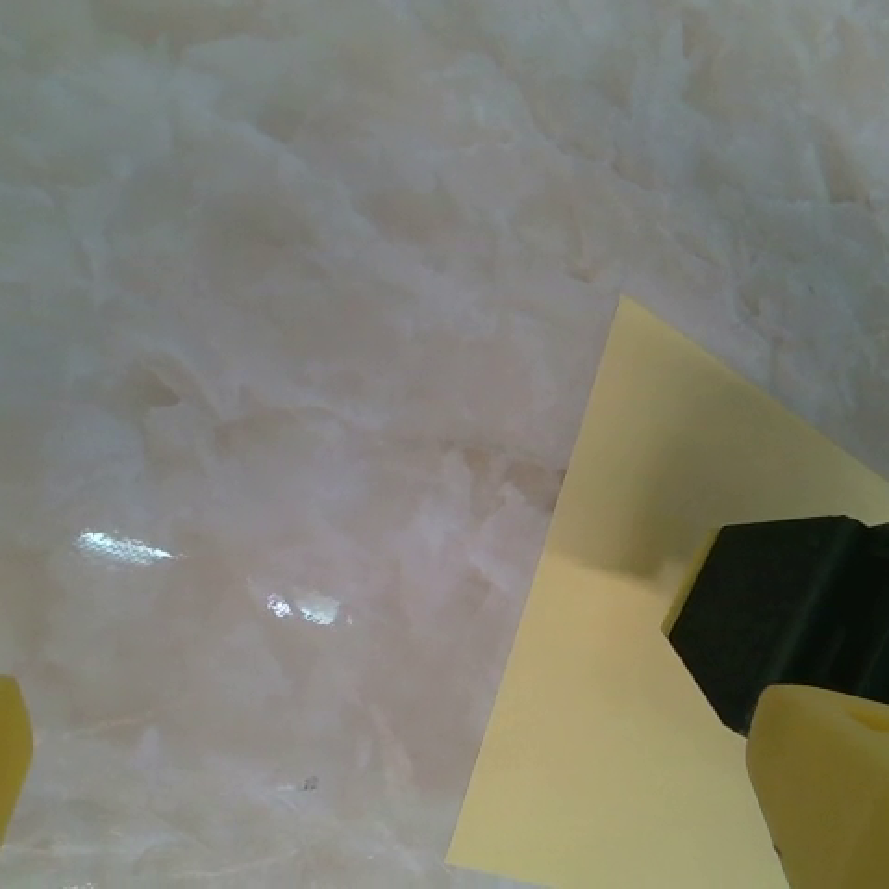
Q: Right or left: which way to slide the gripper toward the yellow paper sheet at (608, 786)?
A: right
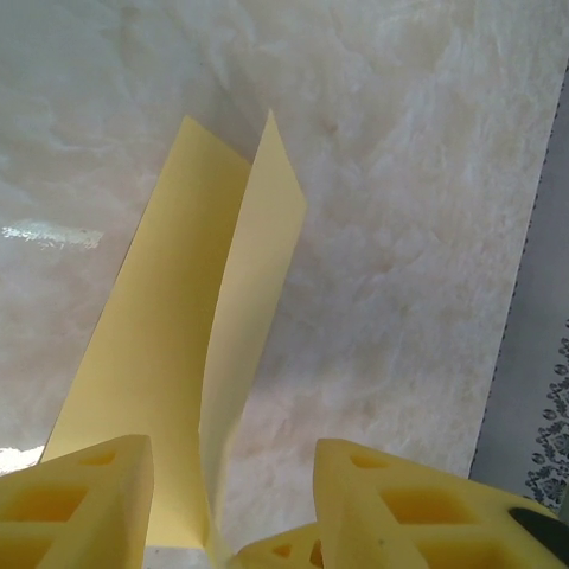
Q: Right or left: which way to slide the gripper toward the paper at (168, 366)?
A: left
